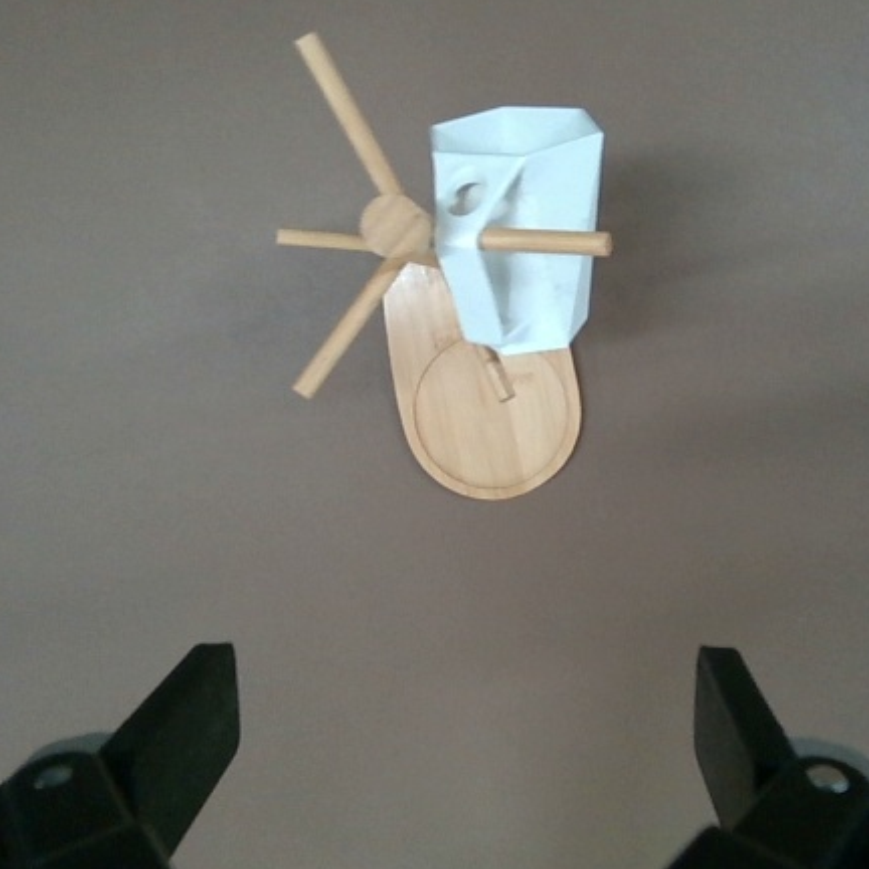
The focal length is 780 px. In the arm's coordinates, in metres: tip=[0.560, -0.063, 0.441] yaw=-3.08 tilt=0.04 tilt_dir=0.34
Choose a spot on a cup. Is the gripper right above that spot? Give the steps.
Cup: pixel (546, 300)
Spot straight below the gripper: (522, 424)
Gap right in the picture ≈ 0.018 m
Gap up in the picture ≈ 0.087 m
Picture right, in the arm's axes = (cos(yaw), sin(yaw)) = (cos(-3.08), sin(-3.08)) = (-0.998, -0.062)
Picture up, in the arm's axes = (-sin(yaw), cos(yaw)) = (0.062, -0.998)
Move = gap right × picture right + gap up × picture up = 0.018 × (-0.998, -0.062) + 0.087 × (0.062, -0.998) = (-0.013, -0.088) m
Target = tip + move = (0.560, -0.063) + (-0.013, -0.088) = (0.547, -0.151) m
Distance to move = √((-0.013)² + (-0.088)²) = 0.089 m
Lined up (within 0.02 m)? 0.089 ≥ 0.02, so no
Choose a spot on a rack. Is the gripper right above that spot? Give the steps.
Rack: pixel (491, 421)
Spot straight below the gripper: (522, 424)
Gap right in the picture ≈ -0.023 m
Gap up in the picture ≈ 0.002 m
Picture right, in the arm's axes = (cos(yaw), sin(yaw)) = (cos(-3.08), sin(-3.08)) = (-0.998, -0.062)
Picture up, in the arm's axes = (-sin(yaw), cos(yaw)) = (0.062, -0.998)
Move = gap right × picture right + gap up × picture up = -0.023 × (-0.998, -0.062) + 0.002 × (0.062, -0.998) = (0.023, -0.001) m
Target = tip + move = (0.560, -0.063) + (0.023, -0.001) = (0.583, -0.064) m
Distance to move = √(0.023² + (-0.001)²) = 0.023 m
Lined up (within 0.02 m)? 0.023 ≥ 0.02, so no
